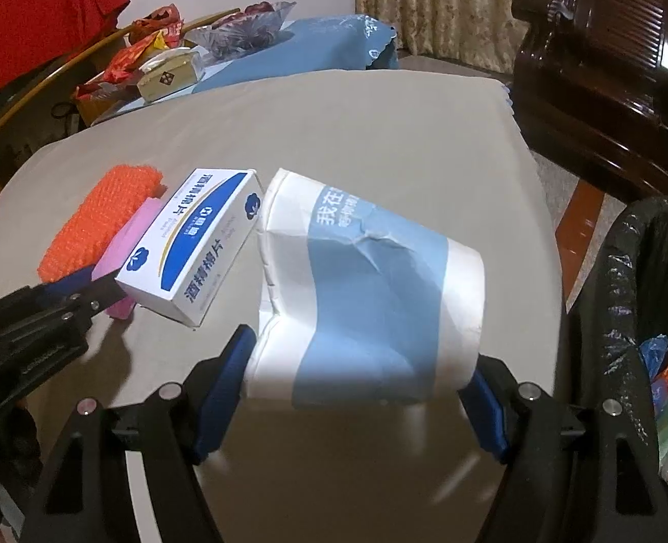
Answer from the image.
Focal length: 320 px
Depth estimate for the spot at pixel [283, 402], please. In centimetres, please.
9.4

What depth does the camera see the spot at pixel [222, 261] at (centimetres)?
18.2

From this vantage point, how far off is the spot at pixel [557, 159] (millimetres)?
921

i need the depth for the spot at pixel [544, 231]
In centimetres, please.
17.0

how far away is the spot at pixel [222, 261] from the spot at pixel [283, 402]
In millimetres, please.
112

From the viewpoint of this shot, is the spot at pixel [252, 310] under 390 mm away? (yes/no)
yes

